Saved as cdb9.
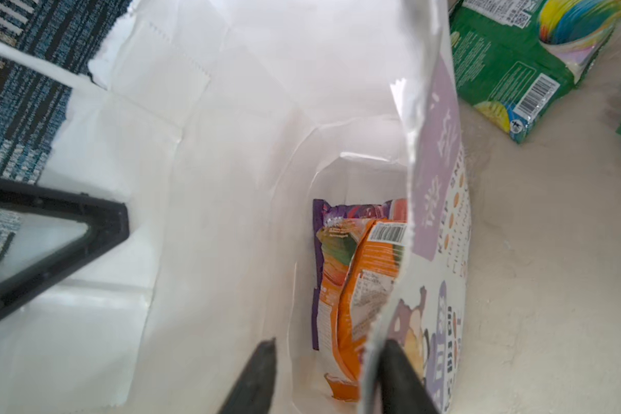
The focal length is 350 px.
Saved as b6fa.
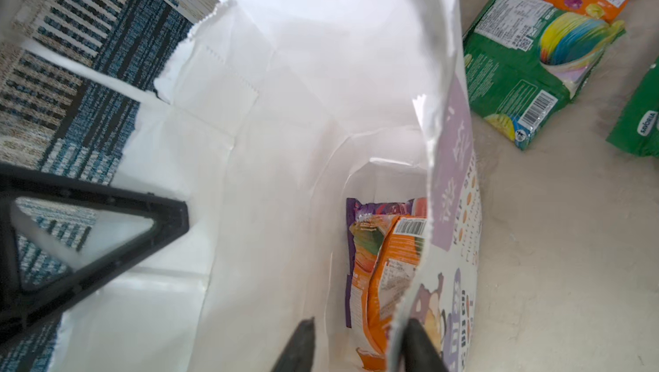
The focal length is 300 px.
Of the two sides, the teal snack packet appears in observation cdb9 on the right.
